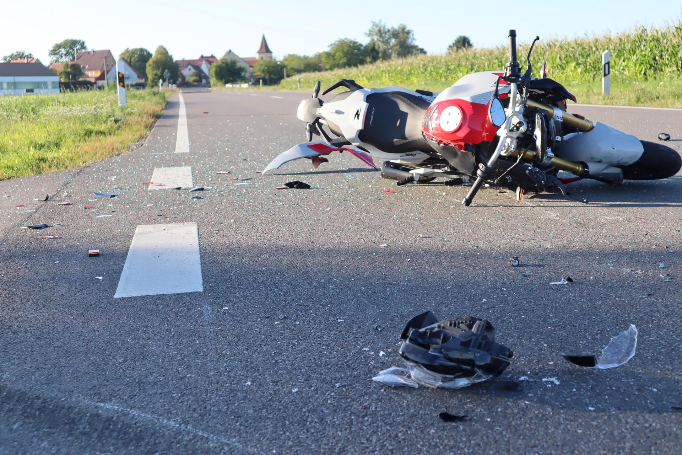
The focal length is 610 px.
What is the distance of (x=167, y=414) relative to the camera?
2.01m

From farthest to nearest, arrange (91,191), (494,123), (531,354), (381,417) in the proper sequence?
(91,191) → (494,123) → (531,354) → (381,417)

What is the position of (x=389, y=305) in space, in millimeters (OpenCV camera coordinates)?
(227, 369, 2889)

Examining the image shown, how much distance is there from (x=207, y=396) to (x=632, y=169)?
4.25 metres

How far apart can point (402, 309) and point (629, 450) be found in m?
1.26

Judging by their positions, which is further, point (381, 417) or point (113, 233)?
point (113, 233)

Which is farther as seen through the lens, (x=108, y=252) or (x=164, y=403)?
(x=108, y=252)

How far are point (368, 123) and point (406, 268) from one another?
2.12 m

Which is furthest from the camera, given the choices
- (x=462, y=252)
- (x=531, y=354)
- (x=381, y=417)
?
(x=462, y=252)

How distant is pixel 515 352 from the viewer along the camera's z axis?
235cm

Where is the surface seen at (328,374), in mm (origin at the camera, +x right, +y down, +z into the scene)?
(-47, 538, 2246)

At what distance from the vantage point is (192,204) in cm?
527

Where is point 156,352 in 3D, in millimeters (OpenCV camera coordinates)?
(-748, 504, 2486)

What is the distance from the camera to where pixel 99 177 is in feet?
22.4

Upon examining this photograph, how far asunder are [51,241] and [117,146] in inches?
230

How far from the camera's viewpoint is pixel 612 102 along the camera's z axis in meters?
14.3

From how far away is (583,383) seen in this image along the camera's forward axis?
2.11 m

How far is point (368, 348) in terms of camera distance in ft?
8.02

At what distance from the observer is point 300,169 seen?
692cm

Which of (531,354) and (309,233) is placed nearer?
(531,354)

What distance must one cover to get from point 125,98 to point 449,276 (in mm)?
16487

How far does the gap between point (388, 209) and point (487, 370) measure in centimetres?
287

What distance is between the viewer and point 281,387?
85.3 inches
